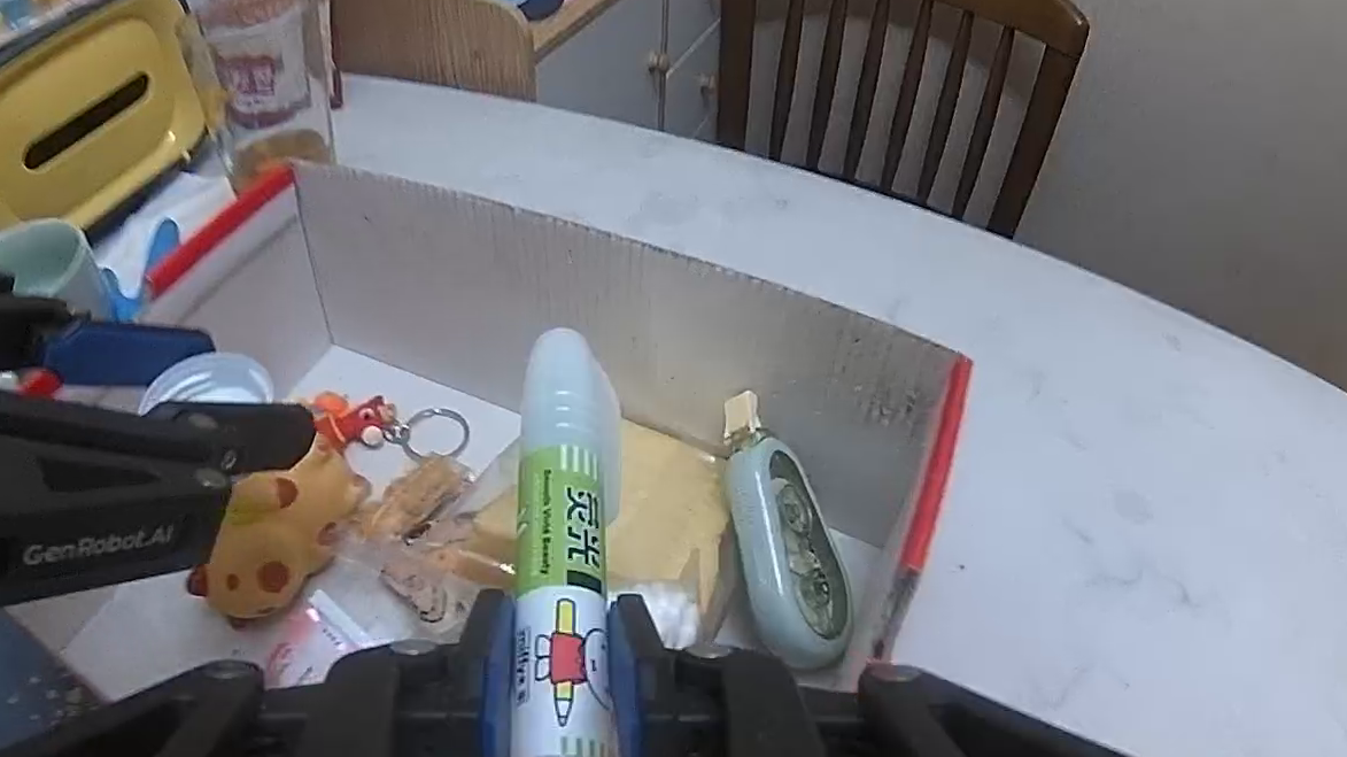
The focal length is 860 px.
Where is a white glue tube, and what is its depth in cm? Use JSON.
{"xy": [565, 469], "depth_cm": 16.4}
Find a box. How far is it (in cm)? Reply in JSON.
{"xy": [354, 283], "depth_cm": 37.4}
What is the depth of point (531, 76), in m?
0.593
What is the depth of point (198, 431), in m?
0.173
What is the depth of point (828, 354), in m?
0.278
